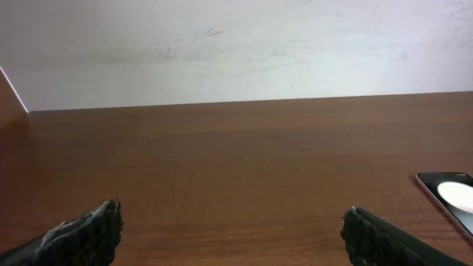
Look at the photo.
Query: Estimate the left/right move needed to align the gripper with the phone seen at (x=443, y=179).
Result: Close to 11.6 inches right.
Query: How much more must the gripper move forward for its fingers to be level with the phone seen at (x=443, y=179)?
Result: 8.0 inches along the approach axis.
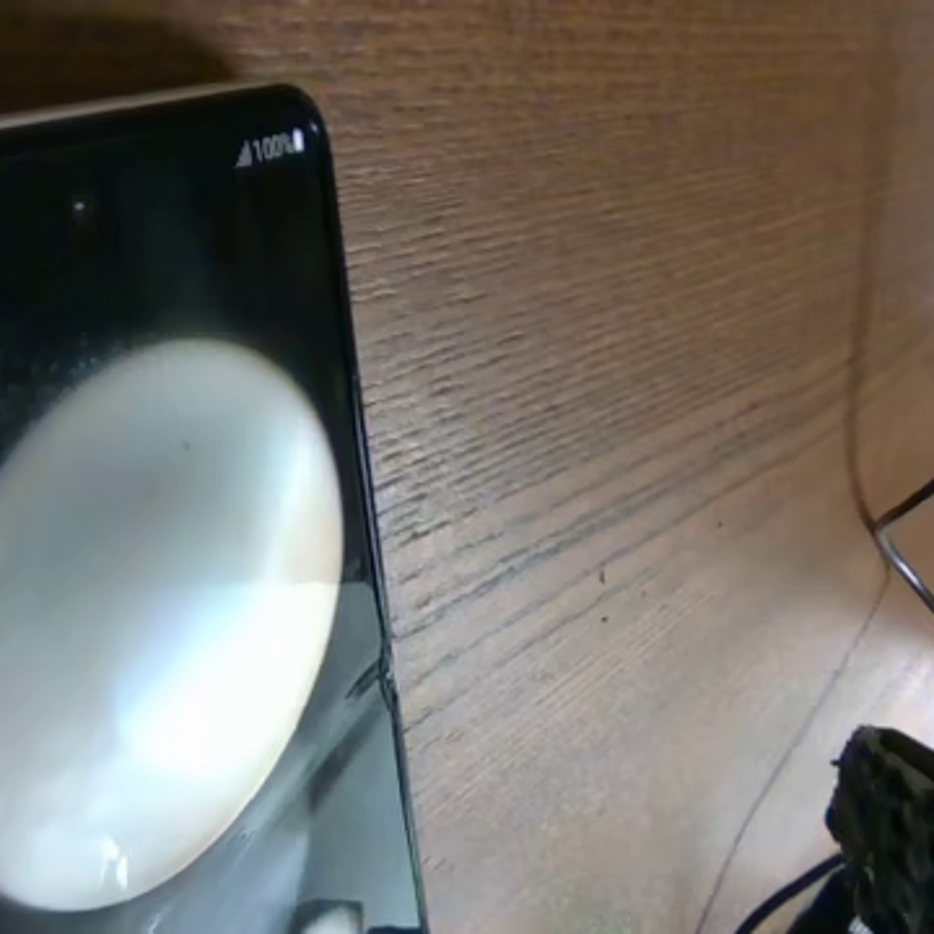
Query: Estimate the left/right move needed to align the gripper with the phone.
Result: Close to 1.5 inches left.
